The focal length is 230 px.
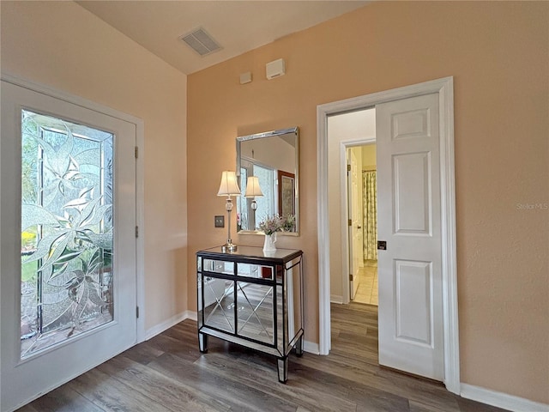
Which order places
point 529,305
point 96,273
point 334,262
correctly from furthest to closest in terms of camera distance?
1. point 334,262
2. point 96,273
3. point 529,305

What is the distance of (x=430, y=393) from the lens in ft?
5.16

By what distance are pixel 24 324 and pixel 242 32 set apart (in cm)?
287

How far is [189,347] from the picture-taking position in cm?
216

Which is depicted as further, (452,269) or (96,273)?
(96,273)

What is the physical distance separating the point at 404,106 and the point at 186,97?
2411 millimetres

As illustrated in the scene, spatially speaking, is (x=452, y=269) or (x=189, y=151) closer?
(x=452, y=269)

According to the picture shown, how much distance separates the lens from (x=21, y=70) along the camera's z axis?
1.54 meters

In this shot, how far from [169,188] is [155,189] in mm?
176

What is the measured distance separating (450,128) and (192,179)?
253 cm

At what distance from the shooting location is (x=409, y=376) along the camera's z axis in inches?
68.6

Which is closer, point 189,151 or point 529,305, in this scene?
point 529,305

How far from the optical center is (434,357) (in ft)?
5.51

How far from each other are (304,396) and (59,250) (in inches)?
80.9

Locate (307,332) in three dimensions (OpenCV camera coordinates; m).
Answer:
(0.30, 1.15, 2.09)

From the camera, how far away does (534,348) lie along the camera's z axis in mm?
1398

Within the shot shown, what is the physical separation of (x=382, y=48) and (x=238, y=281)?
87.2 inches

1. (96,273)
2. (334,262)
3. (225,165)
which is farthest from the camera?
(334,262)

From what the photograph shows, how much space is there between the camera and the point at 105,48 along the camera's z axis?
6.66ft

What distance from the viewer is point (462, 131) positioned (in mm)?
1581

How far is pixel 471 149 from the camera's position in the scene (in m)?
1.56

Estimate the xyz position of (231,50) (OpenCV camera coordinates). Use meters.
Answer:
(-0.45, -1.63, 2.40)

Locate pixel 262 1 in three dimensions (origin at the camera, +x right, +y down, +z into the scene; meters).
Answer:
(-0.09, -1.64, 1.84)
